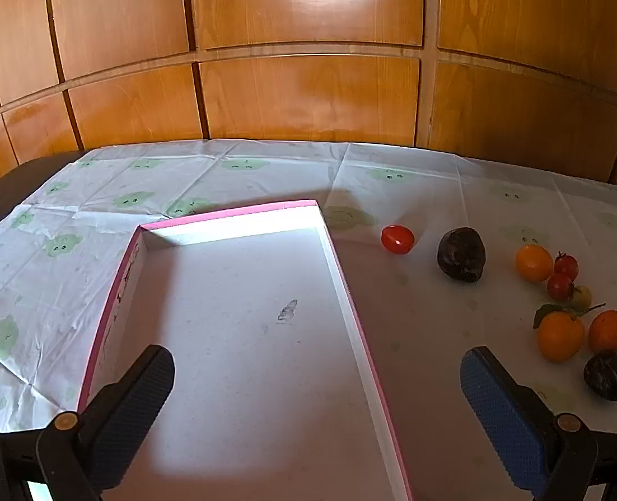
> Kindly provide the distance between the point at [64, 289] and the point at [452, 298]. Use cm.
39.1 cm.
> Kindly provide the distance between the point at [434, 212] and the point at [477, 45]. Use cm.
28.0 cm.
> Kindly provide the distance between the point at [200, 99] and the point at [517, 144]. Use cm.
56.4 cm.
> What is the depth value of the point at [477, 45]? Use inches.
15.7 in.
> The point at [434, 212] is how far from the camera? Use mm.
377 mm.
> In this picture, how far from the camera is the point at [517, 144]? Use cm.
47.4 cm.
